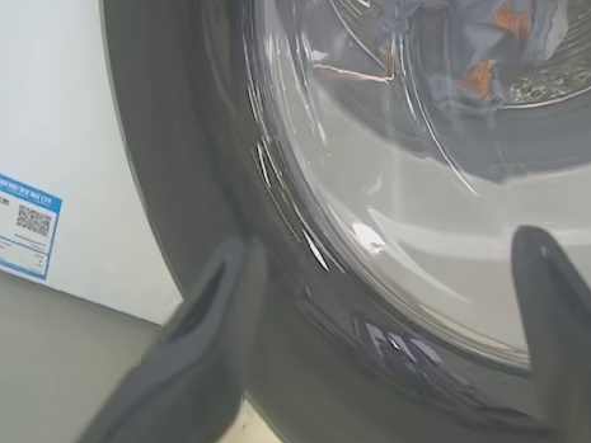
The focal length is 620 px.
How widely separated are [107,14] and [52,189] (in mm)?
193

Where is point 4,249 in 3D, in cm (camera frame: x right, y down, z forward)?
(-24.7, 2.3, 58.2)

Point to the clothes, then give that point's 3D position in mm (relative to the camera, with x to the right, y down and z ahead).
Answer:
(469, 32), at (132, -143, 445)

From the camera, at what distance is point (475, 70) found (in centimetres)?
45.2

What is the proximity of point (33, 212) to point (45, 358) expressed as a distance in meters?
0.13

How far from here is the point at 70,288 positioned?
23.78 inches

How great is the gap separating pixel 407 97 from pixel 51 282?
36.5cm

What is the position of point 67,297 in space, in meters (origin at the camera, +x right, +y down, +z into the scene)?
(-0.210, 0.071, 0.633)

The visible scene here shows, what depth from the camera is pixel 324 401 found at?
0.33 meters

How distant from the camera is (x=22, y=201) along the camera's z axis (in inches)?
21.31

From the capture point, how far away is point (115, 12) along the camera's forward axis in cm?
37.6

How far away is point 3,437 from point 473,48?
47.4 centimetres

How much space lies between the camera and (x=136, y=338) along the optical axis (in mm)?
622

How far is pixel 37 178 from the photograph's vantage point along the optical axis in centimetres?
52.2

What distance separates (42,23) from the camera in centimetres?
43.0
